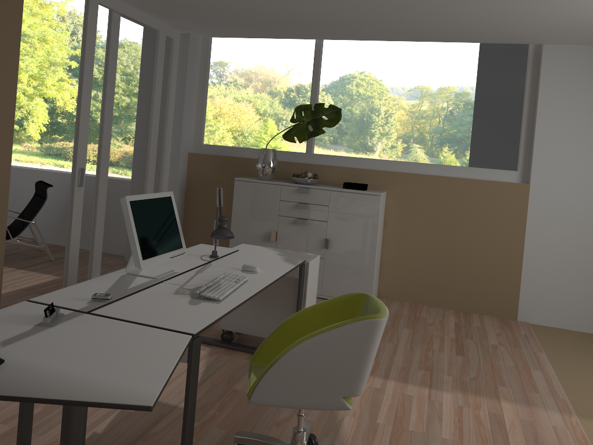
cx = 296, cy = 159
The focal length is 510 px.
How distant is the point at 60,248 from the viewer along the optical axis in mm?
6176

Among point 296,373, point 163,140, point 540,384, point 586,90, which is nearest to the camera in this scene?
point 296,373

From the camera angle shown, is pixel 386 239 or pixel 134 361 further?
pixel 386 239

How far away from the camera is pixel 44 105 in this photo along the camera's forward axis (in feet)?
40.2

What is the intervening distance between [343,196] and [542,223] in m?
1.87

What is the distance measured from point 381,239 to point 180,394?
2.81 metres

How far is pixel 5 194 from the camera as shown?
11.3 ft

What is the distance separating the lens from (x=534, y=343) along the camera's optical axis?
167 inches

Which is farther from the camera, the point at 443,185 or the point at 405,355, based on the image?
the point at 443,185

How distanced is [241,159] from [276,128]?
0.52 metres

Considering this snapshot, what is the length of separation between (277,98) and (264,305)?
270 centimetres

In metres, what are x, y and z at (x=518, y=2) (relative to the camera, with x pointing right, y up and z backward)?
(1.59, 1.13, -3.65)

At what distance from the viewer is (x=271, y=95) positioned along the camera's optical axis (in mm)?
5687

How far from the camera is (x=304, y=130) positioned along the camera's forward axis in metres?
5.22

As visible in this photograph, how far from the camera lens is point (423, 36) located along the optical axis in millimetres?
4905

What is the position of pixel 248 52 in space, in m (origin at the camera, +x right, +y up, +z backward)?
(-0.55, 1.21, -5.77)

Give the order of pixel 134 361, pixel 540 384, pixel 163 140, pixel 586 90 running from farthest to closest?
pixel 163 140
pixel 586 90
pixel 540 384
pixel 134 361

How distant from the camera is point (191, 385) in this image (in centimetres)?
198

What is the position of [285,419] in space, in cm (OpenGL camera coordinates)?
(-6, -138, -272)

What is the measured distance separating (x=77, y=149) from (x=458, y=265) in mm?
3671

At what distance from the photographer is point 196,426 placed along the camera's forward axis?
2572mm

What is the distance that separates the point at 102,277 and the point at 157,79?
3.01 metres

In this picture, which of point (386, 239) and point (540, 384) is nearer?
point (540, 384)
